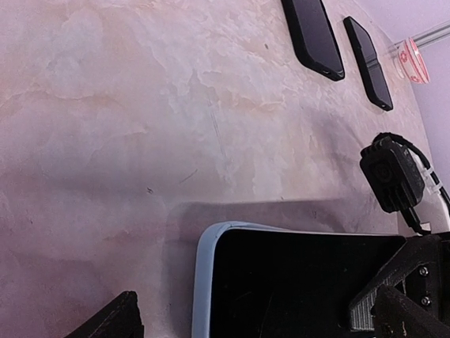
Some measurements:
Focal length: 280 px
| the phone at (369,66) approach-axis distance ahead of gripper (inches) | 13 |
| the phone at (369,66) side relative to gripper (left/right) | right |
